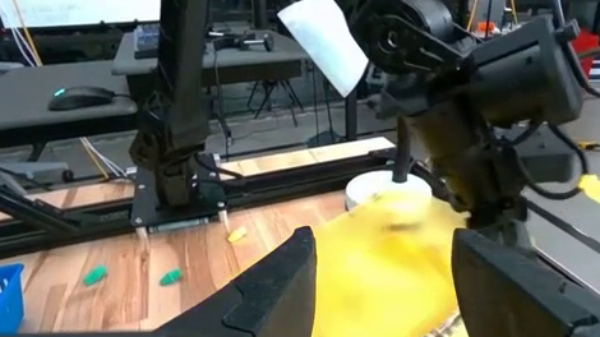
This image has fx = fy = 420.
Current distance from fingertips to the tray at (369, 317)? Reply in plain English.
The tray at (369, 317) lies roughly 335 mm from the fingertips.
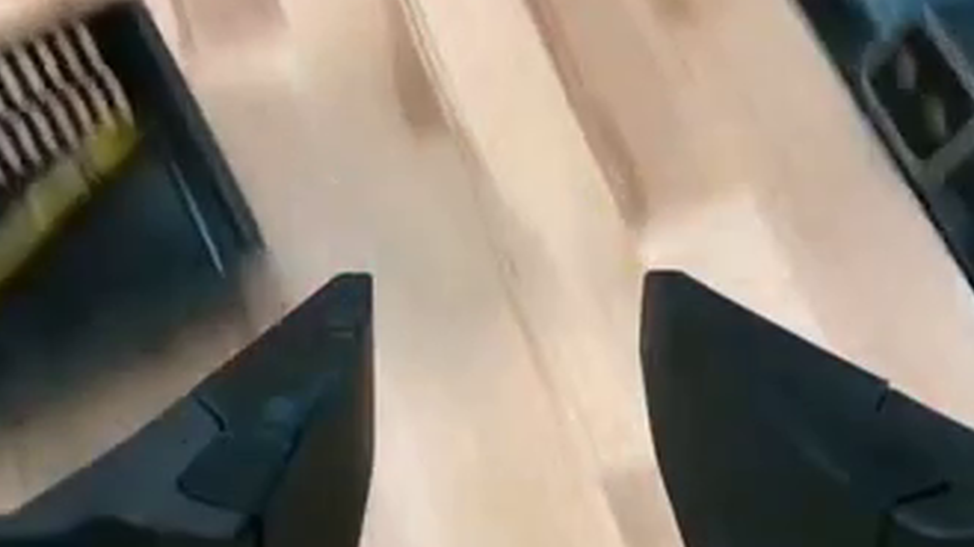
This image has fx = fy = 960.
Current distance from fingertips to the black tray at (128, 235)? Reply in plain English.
The black tray at (128, 235) lies roughly 243 mm from the fingertips.
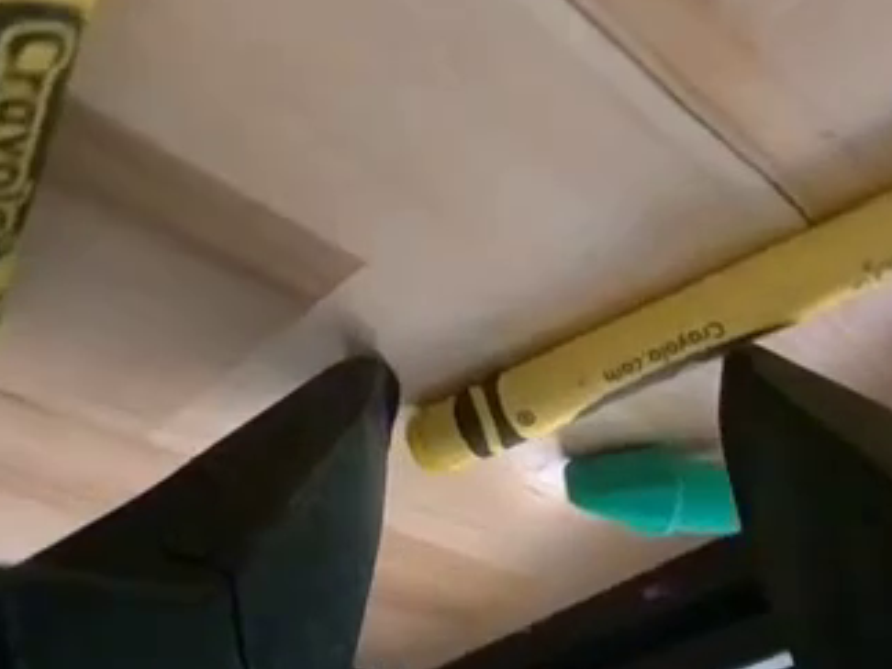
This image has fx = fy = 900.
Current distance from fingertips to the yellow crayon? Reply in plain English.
The yellow crayon lies roughly 33 mm from the fingertips.
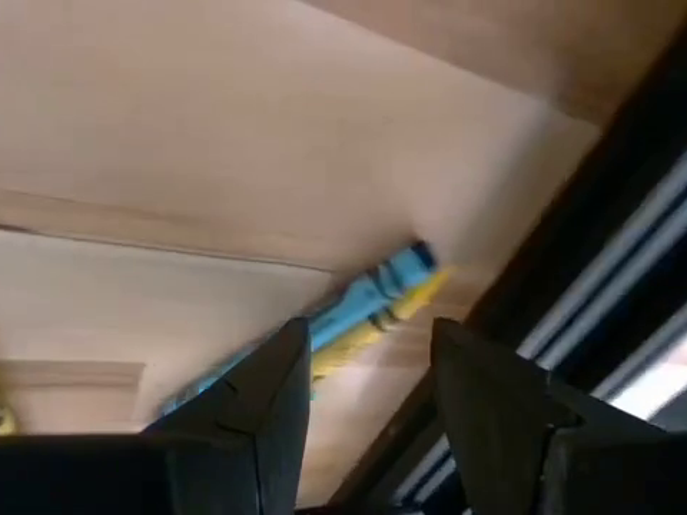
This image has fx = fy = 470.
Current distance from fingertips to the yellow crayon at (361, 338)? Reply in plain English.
The yellow crayon at (361, 338) lies roughly 13 mm from the fingertips.
